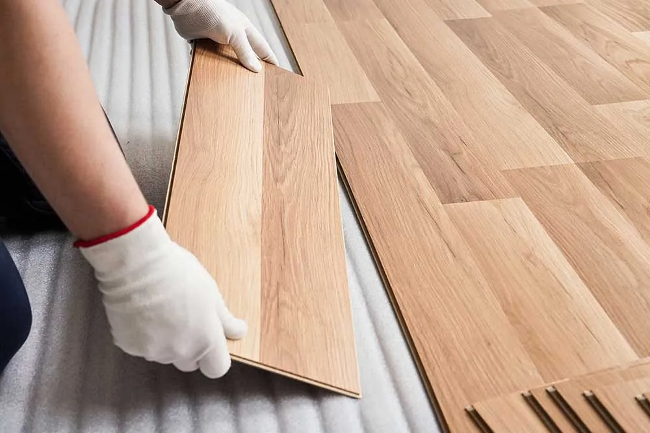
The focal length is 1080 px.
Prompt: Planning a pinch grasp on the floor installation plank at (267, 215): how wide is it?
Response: Somewhere near 201 millimetres.

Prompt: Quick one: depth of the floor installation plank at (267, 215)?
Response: It's about 1300 millimetres away.

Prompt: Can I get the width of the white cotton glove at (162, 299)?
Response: About 114 millimetres.

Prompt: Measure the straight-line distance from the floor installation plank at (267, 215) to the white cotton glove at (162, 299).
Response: My estimate is 274 millimetres.

